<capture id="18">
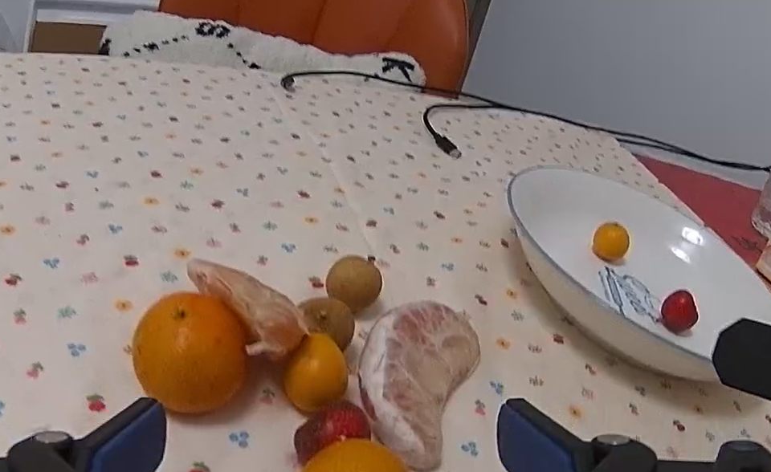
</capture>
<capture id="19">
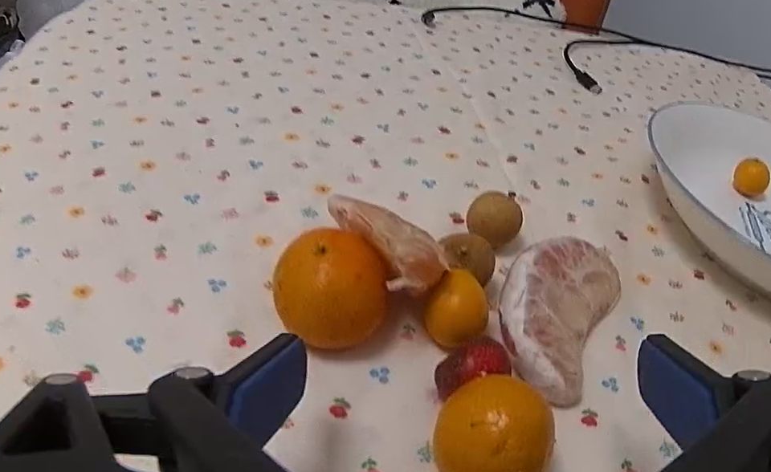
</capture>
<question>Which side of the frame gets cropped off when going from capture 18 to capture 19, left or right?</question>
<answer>right</answer>
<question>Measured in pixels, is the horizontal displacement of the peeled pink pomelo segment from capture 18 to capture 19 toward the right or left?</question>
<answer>right</answer>
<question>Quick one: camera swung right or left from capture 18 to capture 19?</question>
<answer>left</answer>
